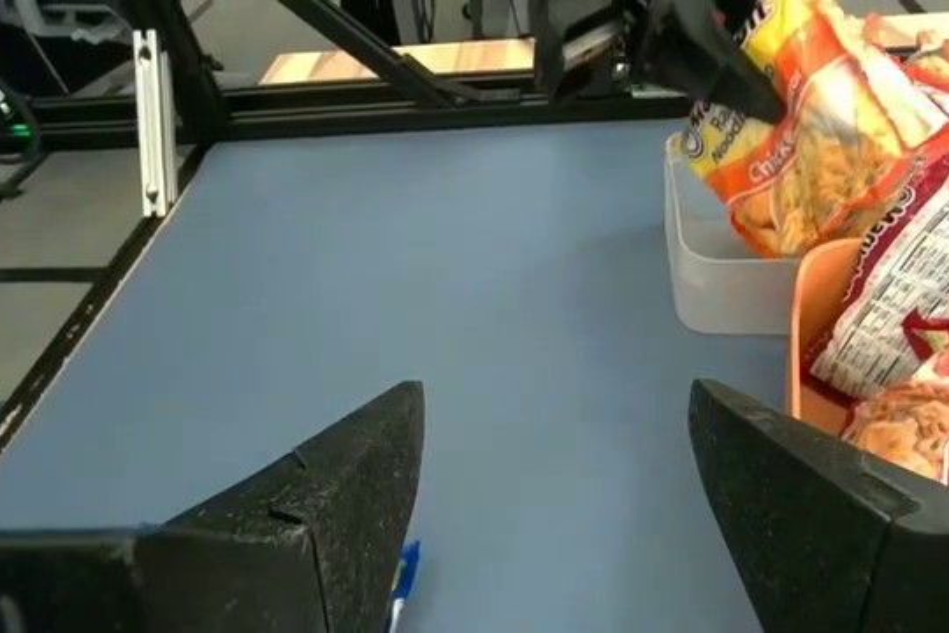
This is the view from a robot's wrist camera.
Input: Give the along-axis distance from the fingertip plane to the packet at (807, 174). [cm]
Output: 17.7 cm
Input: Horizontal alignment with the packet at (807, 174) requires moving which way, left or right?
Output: right
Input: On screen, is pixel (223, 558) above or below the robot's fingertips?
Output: below
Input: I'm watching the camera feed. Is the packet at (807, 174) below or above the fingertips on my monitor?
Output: above
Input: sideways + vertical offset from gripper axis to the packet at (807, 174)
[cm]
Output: 12.5 cm right / 2.3 cm up
